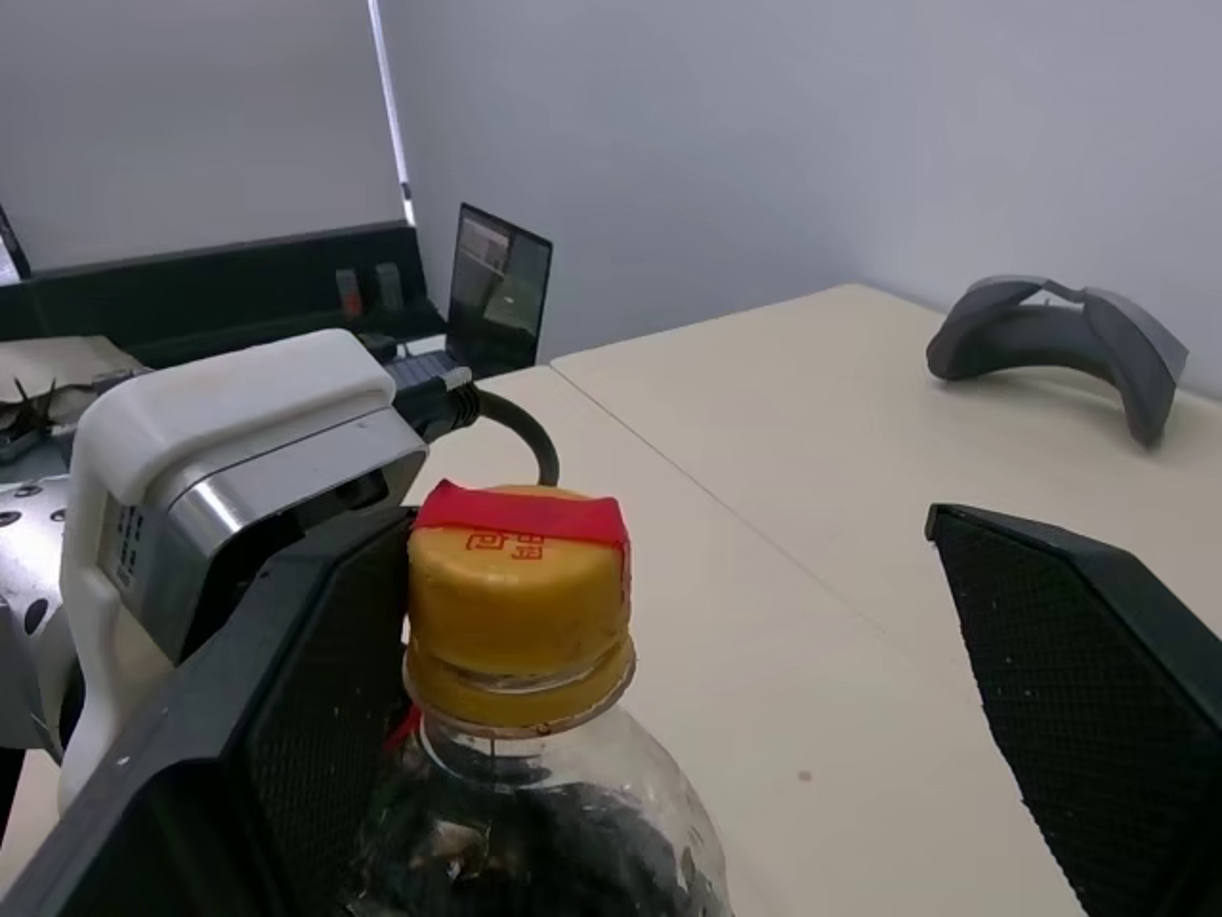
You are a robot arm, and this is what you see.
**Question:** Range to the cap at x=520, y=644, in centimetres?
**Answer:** 8.7

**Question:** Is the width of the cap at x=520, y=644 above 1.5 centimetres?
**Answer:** Yes

